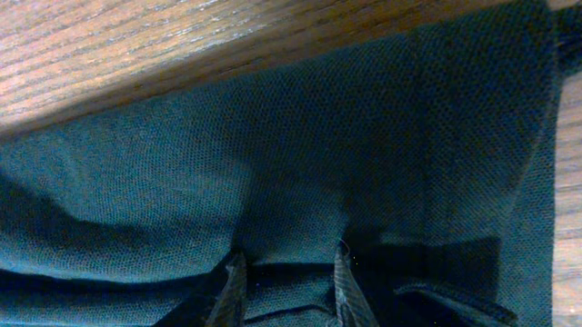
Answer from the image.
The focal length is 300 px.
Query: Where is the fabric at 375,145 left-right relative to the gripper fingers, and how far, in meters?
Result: 0.022 m to the right, roughly.
